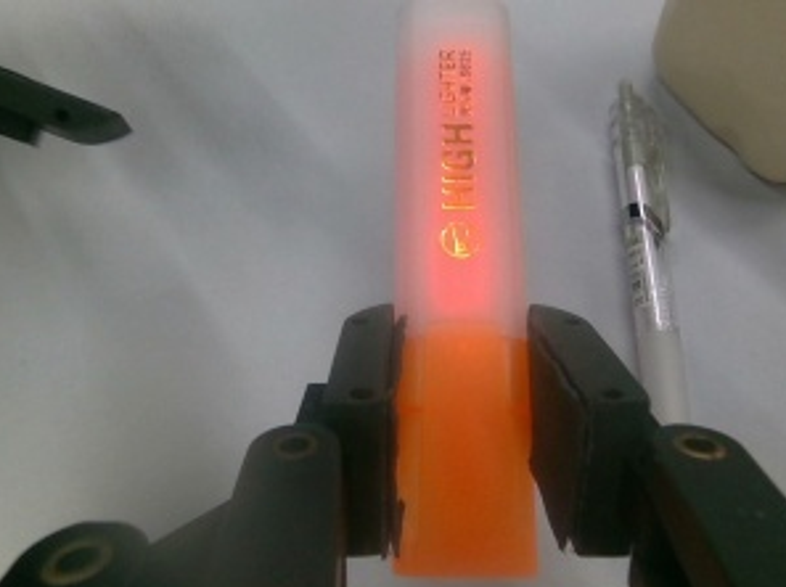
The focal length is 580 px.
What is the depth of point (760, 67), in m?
0.159
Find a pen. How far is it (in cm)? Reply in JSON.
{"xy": [639, 133], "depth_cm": 19.0}
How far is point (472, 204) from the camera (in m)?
0.088
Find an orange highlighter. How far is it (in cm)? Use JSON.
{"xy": [461, 474], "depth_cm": 7.9}
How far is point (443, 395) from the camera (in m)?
0.081
